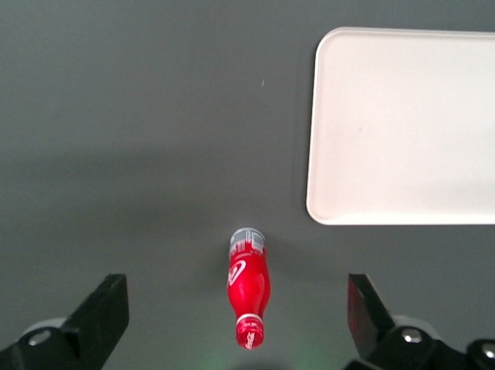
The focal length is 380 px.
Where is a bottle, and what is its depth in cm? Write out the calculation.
Pixel: (247, 280)
Edges: (227, 288), (269, 288)
Size in the image = 269 − 227 = 42 px
True size ≈ 5.2 cm
Distance from the camera = focal length × true size / size in the image = 380 × 5.2 / 42 = 47.0 cm
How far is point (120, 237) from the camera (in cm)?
53.8
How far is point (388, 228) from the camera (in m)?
0.556
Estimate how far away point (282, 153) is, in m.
0.515
